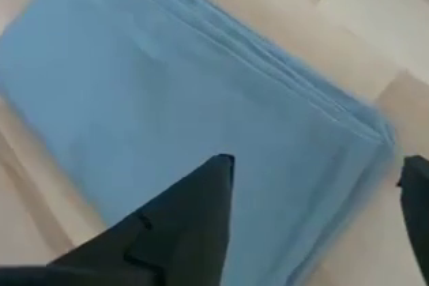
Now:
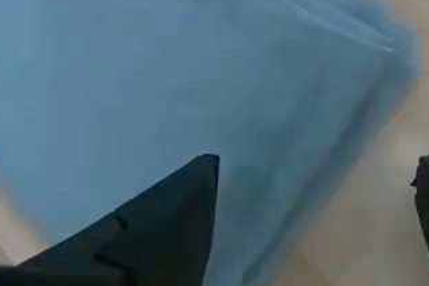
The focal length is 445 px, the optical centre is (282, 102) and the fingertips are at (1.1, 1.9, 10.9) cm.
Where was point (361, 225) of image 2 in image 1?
[368, 258]
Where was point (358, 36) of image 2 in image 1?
[360, 131]
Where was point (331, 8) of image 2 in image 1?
[343, 112]
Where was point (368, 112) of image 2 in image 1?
[366, 180]
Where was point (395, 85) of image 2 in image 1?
[384, 164]
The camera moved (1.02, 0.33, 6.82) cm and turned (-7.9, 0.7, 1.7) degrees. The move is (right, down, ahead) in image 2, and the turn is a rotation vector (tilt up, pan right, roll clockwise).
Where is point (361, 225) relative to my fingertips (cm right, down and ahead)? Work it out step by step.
Same point in image 1: (368, 258)
Lens distortion: small
With the camera's turn undone = (368, 258) rotated by (7.9, -0.7, -1.7) degrees = (363, 189)
Parallax in y = 189 - 225 = -36 px
Pixels from centre = 189 - 102 = 87 px
Depth = (focal length · move down - pixels from centre · move ahead) / parallax = (445 · 0.33 - 87 · 6.82) / (-36) = (146.85 - 593.34) / (-36) = -446.49 / (-36) = 12.4 cm
Right of the camera = (x - centre x) · depth / focal length = (361 - 282) · 12.4 / 445 = 2.2 cm
Down from the camera = (y - centre y) · depth / focal length = (225 - 102) · 12.4 / 445 = 3.4 cm
Offset = (right, down, depth) - fingertips = (2.2, 3.4, 12.4) - (1.1, 1.9, 10.9) = (1.1, 1.5, 1.5) cm
Is that point where the fingertips would close? no
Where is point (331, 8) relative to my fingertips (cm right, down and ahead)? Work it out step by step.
Same point in image 1: (343, 112)
Lens distortion: small
With the camera's turn undone = (343, 112) rotated by (7.9, -0.7, -1.7) degrees = (337, 49)
Parallax in y = 49 - 8 = 41 px
Pixels from centre = 49 - 102 = -53 px
Depth = (focal length · move down - pixels from centre · move ahead) / parallax = (445 · 0.33 - (-53) · 6.82) / 41 = (146.85 - (-361.46)) / 41 = 508.31 / 41 = 12.4 cm
Right of the camera = (x - centre x) · depth / focal length = (331 - 282) · 12.4 / 445 = 1.4 cm
Down from the camera = (y - centre y) · depth / focal length = (8 - 102) · 12.4 / 445 = -2.6 cm
Offset = (right, down, depth) - fingertips = (1.4, -2.6, 12.4) - (1.1, 1.9, 10.9) = (0.3, -4.5, 1.5) cm
Is that point where the fingertips would close? no
